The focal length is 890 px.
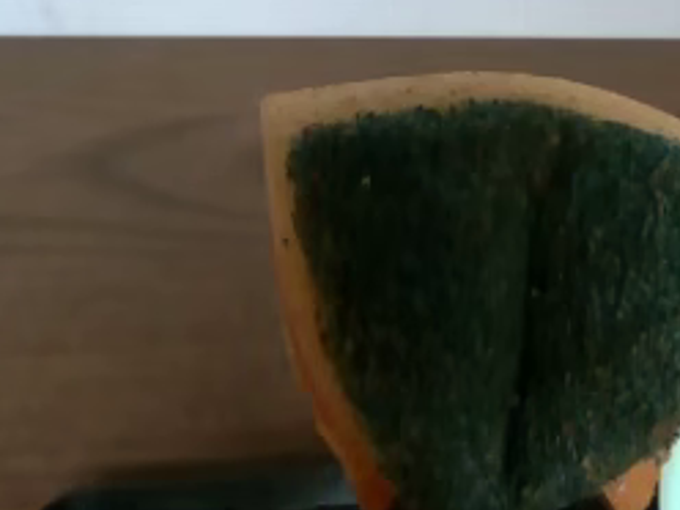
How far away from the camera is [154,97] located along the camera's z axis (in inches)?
20.05

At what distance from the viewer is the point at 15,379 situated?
1.339ft

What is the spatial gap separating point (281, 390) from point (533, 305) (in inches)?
13.28

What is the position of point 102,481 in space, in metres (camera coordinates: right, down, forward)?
(-0.092, 0.089, 0.383)

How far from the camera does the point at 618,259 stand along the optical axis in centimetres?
8.0

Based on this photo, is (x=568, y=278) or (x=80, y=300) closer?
(x=568, y=278)

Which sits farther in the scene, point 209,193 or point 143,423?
point 209,193

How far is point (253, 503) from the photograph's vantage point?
36.6 centimetres

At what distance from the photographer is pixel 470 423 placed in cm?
8.0

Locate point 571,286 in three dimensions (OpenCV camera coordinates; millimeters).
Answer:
(21, 3, 80)

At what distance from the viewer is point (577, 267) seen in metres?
0.080

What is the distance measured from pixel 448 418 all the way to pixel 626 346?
1.8 centimetres

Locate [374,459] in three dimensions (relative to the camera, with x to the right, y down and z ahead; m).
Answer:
(0.003, 0.019, 0.084)

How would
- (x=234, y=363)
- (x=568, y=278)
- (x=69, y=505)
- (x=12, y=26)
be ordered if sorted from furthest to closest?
(x=12, y=26) → (x=234, y=363) → (x=69, y=505) → (x=568, y=278)

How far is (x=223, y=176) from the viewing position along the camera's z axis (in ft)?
1.573

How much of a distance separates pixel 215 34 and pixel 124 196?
124 millimetres

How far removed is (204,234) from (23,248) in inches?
3.20

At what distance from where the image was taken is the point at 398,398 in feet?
0.268

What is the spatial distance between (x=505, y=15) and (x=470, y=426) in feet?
1.613

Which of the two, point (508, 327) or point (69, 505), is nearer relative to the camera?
point (508, 327)

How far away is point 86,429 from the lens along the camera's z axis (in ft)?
1.302

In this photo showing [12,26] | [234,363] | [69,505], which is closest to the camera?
[69,505]

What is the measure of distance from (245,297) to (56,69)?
18.4 centimetres
